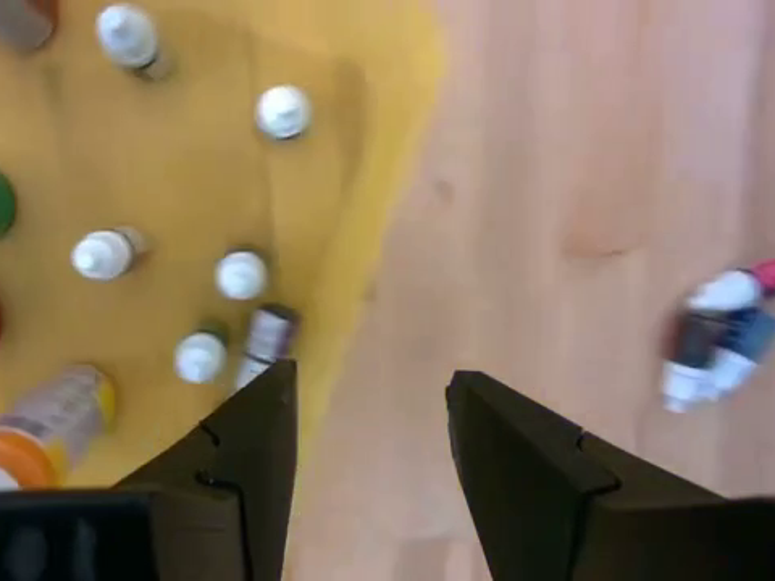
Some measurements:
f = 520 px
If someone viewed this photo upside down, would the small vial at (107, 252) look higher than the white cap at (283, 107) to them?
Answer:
Yes.
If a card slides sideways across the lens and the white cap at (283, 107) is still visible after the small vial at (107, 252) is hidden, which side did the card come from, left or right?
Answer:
Left.
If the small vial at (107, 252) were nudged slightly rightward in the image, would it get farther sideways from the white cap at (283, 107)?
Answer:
No.
